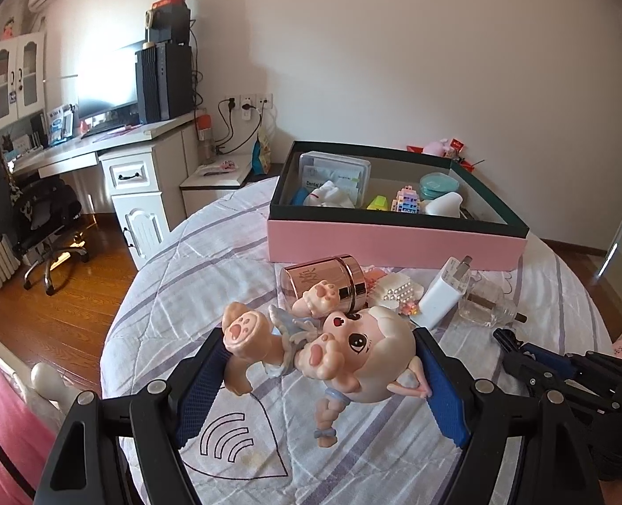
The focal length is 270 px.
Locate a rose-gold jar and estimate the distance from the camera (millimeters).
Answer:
(306, 276), 183 millimeters

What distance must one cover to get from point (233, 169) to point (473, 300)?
117.3cm

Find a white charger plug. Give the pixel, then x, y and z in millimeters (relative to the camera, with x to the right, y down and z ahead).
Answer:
[446, 292], at (97, 28, 177)

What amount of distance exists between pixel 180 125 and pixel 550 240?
2.739 meters

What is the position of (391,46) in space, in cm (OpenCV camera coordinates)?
(39.3, -103.8, 103.4)

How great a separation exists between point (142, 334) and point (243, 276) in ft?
0.336

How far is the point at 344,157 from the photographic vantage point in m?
0.334

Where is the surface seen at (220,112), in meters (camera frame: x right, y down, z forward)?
(-0.480, -0.737, 1.241)

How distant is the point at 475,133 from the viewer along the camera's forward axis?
126.0 cm

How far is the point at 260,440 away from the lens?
12.4cm

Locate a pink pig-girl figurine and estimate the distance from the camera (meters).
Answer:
[350,352], 0.083 meters

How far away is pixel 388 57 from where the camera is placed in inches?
42.21

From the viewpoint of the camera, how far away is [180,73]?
95.5cm

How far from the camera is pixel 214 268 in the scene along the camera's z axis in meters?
0.240

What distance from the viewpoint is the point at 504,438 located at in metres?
0.043

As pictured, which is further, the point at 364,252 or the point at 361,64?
the point at 361,64

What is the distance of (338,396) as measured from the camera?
91 mm

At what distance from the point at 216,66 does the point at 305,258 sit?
1370 millimetres

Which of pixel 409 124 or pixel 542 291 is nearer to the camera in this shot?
pixel 542 291

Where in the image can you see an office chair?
[23,214]

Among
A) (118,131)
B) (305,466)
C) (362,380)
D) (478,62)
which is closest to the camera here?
(362,380)
